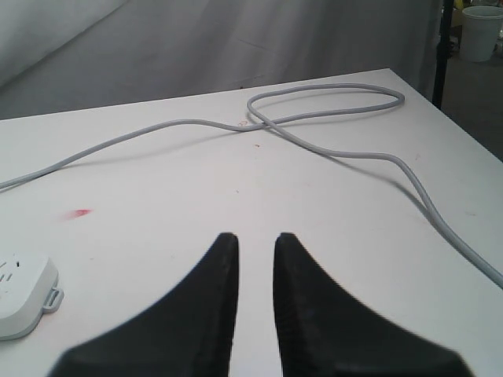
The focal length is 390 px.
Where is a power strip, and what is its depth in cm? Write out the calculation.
Pixel: (30, 294)
Edges: (31, 254), (31, 330)
Apparent span = 330 − 254 = 76 px
Physical span ≈ 6.1 cm
Depth = focal length × physical span / apparent span = 390 × 6.1 / 76 = 31.3 cm
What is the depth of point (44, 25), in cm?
83.1
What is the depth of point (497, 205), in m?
0.372
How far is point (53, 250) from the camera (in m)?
0.381
